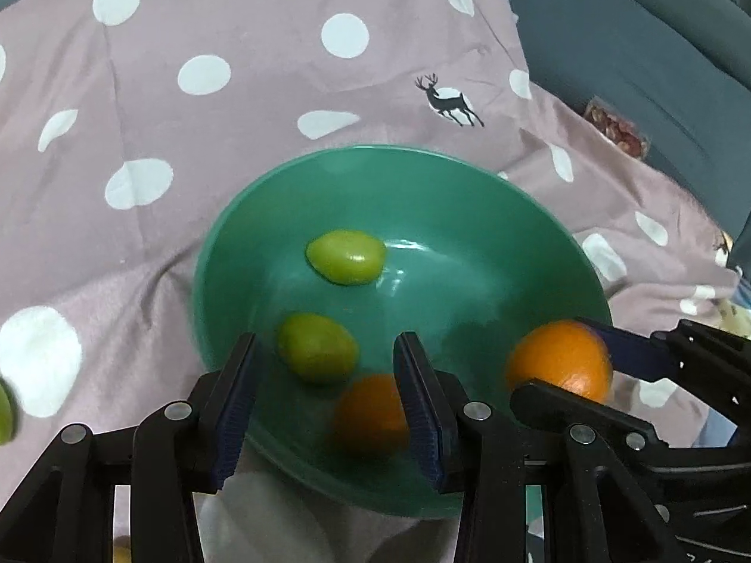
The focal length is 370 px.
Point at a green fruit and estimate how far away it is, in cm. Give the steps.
Position in the image: (348, 257)
Edge pixels: (307, 257), (385, 257)
Size in pixels = 385 − 307 = 78 px
Physical size ≈ 5.0 cm
Distance from the camera = focal length × physical size / size in pixels = 370 × 5.0 / 78 = 23.7 cm
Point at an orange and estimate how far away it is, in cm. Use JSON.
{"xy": [564, 354], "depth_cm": 10.7}
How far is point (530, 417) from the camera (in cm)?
10.3
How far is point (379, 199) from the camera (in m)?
0.24
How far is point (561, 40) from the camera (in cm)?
48.3
